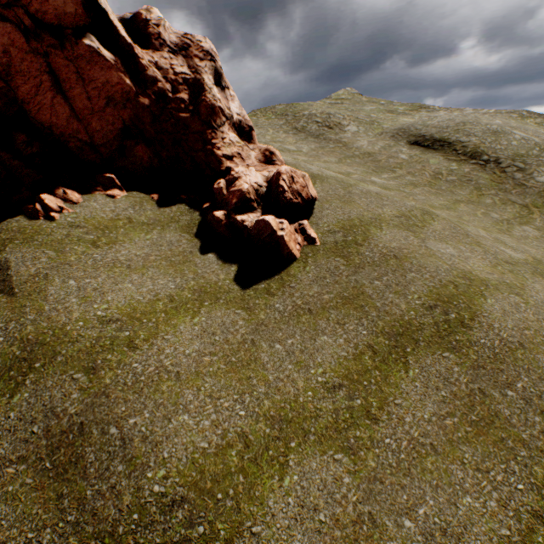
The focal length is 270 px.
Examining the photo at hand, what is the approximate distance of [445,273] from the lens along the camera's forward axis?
7.12m

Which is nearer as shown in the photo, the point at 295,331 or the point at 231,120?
the point at 295,331

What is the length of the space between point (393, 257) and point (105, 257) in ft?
23.8

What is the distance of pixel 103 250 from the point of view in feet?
21.8

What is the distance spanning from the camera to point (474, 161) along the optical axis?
2142cm

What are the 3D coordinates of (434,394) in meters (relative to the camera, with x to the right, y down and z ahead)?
(3.00, 2.26, 5.01)

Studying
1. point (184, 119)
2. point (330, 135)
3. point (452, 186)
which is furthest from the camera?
point (330, 135)

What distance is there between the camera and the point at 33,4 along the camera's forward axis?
6.24 meters

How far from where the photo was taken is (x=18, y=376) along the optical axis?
4.48m

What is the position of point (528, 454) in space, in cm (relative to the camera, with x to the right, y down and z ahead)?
(413, 294, 439)

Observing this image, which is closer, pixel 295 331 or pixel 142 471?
pixel 142 471

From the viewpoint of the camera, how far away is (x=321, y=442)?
4402mm

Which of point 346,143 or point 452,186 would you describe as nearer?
point 452,186

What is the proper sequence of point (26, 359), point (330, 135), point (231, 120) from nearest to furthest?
point (26, 359)
point (231, 120)
point (330, 135)

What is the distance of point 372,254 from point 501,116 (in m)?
43.2

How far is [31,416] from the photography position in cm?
420

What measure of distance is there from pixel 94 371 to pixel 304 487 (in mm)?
3833

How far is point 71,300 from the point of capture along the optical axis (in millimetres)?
5426

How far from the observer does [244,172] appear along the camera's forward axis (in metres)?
8.00

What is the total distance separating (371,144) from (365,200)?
19424mm

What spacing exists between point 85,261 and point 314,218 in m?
6.09

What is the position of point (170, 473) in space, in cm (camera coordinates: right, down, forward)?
(-145, 287, 388)

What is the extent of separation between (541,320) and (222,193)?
334 inches
